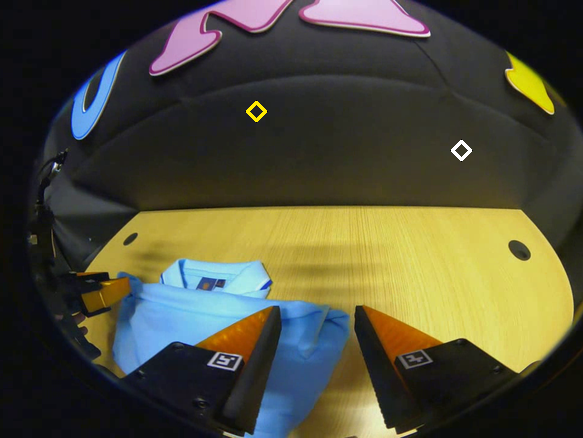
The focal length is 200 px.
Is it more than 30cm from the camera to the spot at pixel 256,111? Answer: no
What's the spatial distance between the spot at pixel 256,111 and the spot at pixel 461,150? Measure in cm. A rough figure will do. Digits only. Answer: 28
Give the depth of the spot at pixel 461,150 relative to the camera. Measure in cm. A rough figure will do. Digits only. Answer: 18
